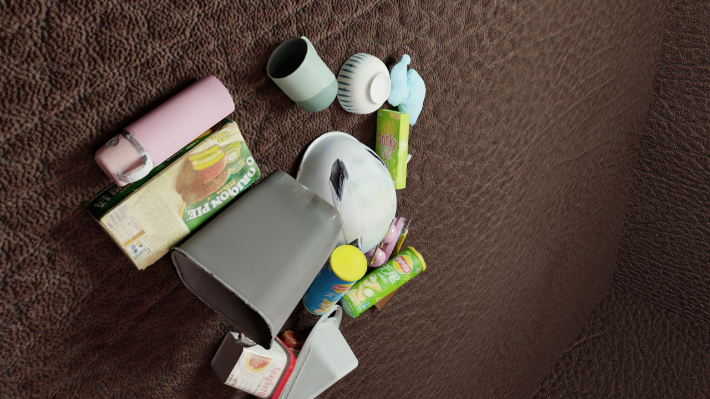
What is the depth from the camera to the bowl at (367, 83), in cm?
98.2
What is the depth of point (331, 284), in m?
0.97
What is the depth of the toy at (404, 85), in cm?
108.3
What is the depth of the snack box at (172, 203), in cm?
76.8
